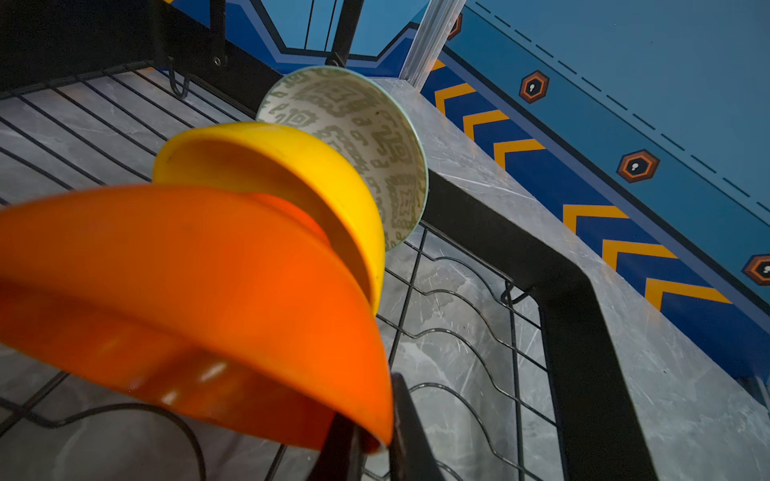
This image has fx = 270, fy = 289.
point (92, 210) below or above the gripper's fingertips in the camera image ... above
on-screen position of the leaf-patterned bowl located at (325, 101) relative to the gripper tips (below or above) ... above
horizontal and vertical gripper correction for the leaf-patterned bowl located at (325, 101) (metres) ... left by 0.035; up by 0.082
